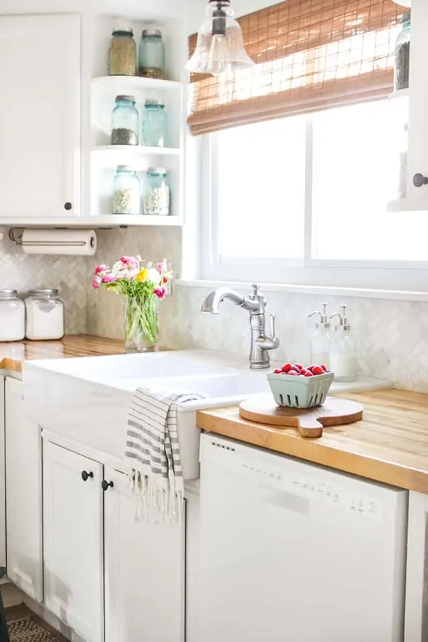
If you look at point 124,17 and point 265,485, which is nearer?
point 265,485

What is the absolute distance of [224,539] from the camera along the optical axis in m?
1.98

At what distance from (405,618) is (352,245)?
4.72 ft

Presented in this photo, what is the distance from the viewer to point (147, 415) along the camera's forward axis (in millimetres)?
2141

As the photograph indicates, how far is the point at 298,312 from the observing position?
2.82 metres

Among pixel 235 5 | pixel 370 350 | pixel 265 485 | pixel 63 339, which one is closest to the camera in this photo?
pixel 265 485

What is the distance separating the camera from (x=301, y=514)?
174cm

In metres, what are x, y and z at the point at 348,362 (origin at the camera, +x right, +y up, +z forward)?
(0.40, -0.12, 2.47)

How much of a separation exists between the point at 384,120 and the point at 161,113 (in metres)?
1.05

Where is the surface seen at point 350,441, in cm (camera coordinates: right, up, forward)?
(29, -25, 175)

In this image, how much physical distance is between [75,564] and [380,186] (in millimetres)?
1585

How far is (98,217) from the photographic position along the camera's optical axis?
3314 millimetres

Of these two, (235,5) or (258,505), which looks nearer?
(258,505)

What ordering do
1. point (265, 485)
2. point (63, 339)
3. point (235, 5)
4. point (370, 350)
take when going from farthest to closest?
point (63, 339) → point (235, 5) → point (370, 350) → point (265, 485)

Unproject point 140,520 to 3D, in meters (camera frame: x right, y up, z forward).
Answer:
(-0.21, -0.57, 2.37)

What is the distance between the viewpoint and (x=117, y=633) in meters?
2.55

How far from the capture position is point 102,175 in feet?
11.0

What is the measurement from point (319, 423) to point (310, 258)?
3.61 feet

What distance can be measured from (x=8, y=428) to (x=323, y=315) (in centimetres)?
137

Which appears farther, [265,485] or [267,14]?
[267,14]

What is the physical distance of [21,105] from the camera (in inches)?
131

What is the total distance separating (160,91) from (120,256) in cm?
78

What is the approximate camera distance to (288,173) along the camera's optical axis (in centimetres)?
298
